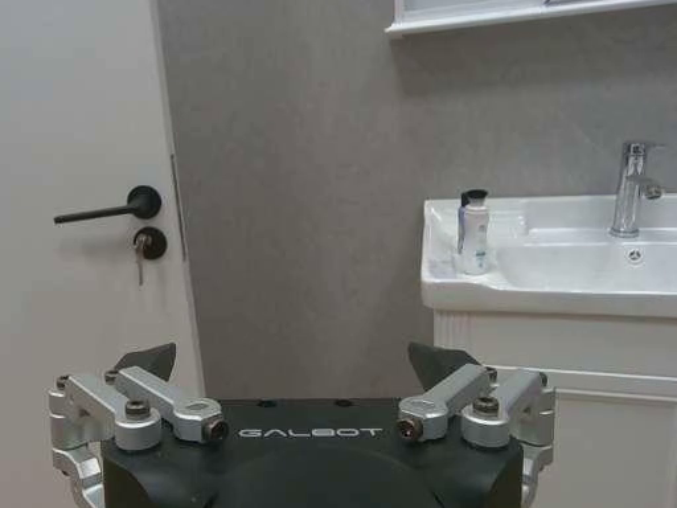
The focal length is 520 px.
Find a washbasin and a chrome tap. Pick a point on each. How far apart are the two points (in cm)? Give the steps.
Washbasin: at (557, 261), depth ≈ 102.4 cm
Chrome tap: at (632, 187), depth ≈ 98.5 cm
Difference across the image ≈ 19.0 cm
Depth difference = 102.4 - 98.5 = 3.9 cm
Straight-line distance = √(difference across the image² + depth difference²) = √(19.0² + 3.9²) = 19.4 cm
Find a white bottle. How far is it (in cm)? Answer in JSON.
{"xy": [474, 213], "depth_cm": 86.7}
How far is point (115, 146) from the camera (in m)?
0.758
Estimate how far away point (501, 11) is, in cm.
95.3
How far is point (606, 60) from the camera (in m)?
1.013
